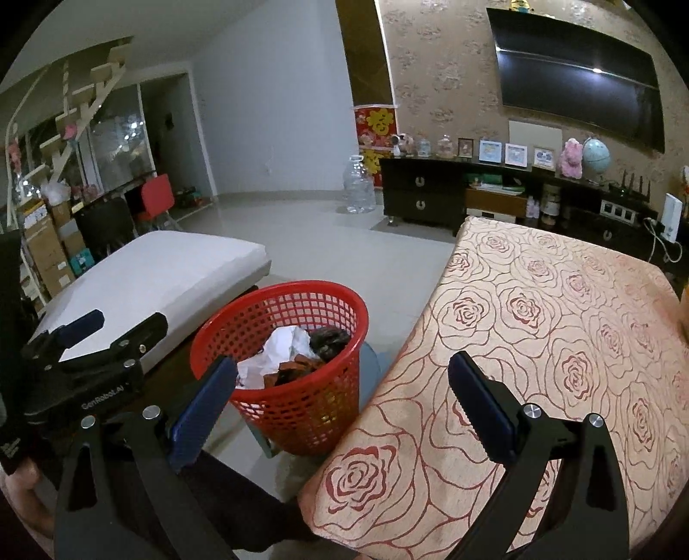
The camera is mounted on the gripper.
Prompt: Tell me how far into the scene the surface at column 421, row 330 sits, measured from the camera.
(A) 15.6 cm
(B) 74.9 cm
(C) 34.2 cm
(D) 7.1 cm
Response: C

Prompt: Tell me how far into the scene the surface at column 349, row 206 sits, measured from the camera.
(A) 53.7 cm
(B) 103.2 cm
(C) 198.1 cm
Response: C

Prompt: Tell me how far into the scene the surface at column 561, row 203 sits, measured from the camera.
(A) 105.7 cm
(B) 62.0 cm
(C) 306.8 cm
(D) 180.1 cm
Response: A

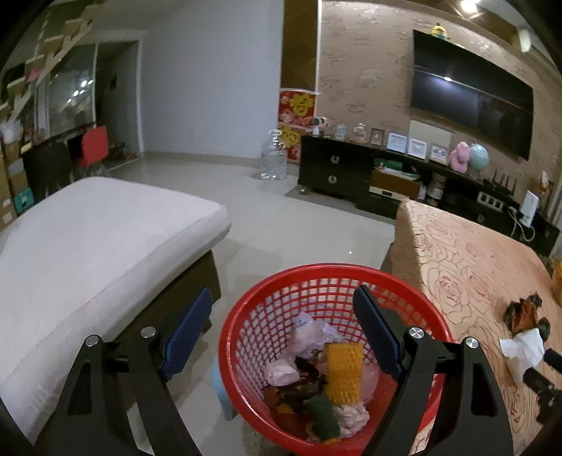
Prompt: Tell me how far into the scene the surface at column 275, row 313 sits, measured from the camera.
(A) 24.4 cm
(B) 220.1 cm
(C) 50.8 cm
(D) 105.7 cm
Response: A

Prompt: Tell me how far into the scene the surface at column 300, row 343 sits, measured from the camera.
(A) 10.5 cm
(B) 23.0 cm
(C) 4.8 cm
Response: B

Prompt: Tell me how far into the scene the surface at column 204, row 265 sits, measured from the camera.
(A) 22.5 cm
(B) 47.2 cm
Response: B

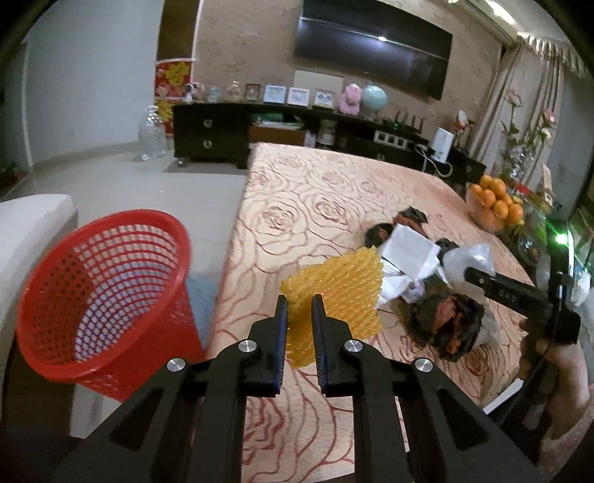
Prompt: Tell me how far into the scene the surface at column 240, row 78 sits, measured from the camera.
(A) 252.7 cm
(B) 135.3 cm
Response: B

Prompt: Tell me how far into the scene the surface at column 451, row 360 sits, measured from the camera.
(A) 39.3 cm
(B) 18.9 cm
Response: B

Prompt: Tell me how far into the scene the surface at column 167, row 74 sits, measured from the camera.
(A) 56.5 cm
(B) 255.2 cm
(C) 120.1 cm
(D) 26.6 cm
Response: C

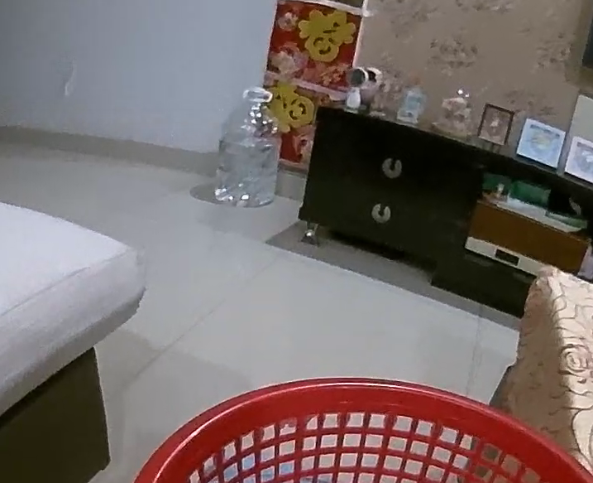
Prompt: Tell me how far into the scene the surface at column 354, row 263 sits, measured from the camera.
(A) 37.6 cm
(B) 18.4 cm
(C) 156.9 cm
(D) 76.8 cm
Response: C

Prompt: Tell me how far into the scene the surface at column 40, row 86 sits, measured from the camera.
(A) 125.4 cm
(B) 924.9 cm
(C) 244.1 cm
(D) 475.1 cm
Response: C

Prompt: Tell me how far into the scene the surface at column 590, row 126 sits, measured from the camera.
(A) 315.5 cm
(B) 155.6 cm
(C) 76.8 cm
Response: B

